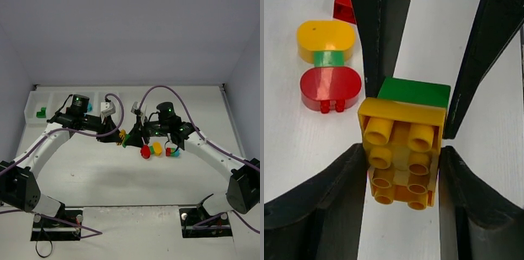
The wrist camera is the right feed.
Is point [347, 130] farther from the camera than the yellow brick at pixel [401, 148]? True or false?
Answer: true
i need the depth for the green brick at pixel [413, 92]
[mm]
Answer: 145 mm
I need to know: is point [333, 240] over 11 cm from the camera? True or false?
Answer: false
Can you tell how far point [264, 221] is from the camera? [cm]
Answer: 7 cm
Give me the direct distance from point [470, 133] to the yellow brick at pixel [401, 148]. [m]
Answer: 0.29 m
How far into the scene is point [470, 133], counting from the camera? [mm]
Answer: 399 mm
